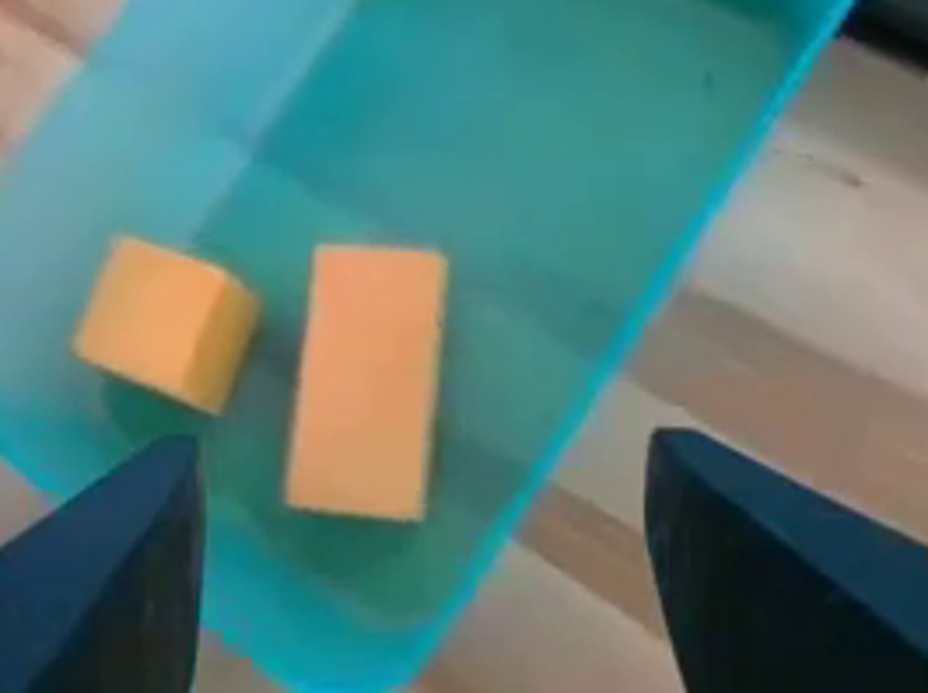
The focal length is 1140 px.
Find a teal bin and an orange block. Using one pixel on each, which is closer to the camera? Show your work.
Teal bin: pixel (474, 29), depth: about 29.3 cm
Orange block: pixel (358, 467), depth: about 25.6 cm
Compare the depths: 25.6 < 29.3
Answer: orange block
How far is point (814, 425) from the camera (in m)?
0.249
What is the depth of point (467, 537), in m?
0.261
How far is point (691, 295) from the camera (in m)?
0.262
